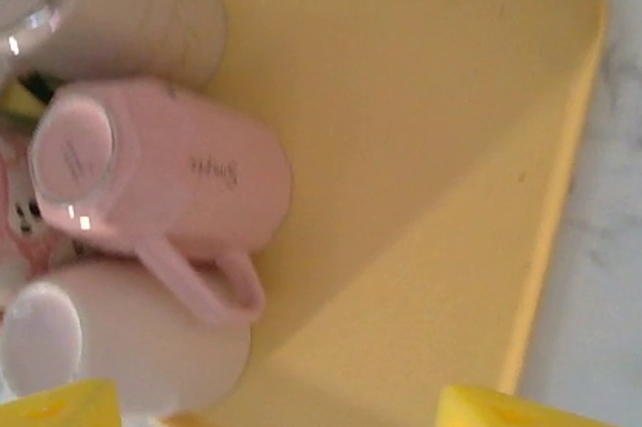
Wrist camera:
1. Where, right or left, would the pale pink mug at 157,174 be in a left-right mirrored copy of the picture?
right
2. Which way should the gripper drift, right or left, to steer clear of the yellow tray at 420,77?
left
